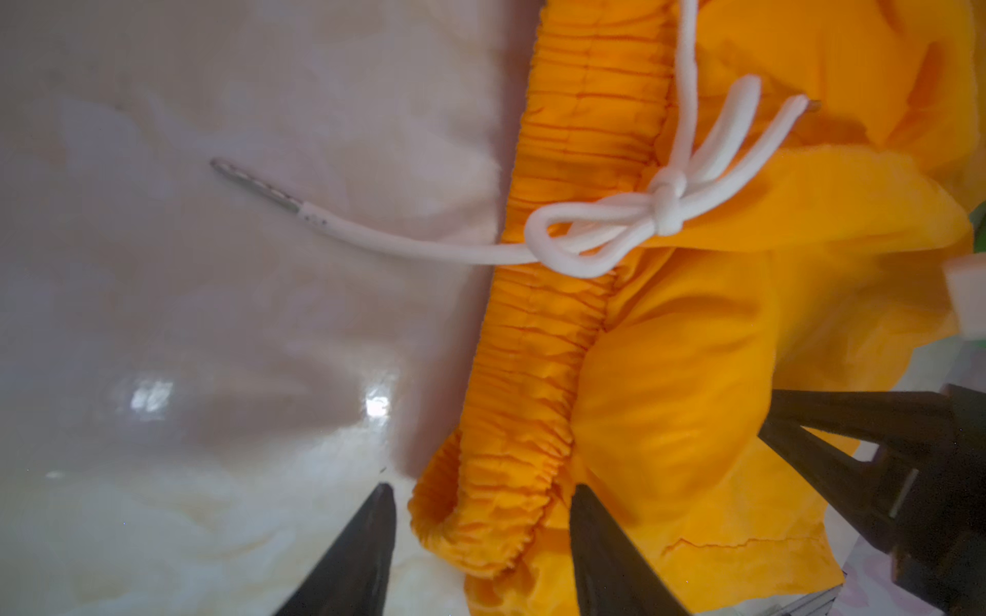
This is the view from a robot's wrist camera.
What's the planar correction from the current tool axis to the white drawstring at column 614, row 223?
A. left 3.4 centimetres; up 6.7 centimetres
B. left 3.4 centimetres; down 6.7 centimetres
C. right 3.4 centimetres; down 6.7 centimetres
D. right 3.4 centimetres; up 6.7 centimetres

D

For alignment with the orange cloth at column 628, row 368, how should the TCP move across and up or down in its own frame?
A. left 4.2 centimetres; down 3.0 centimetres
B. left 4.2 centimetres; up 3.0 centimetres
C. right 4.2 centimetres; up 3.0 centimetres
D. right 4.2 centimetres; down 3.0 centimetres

C

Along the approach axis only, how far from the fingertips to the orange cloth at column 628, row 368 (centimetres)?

1.7 centimetres

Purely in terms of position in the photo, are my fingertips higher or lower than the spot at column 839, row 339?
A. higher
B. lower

B

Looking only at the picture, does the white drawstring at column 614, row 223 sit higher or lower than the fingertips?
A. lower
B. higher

B

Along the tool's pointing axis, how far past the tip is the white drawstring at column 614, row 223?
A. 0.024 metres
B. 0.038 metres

A

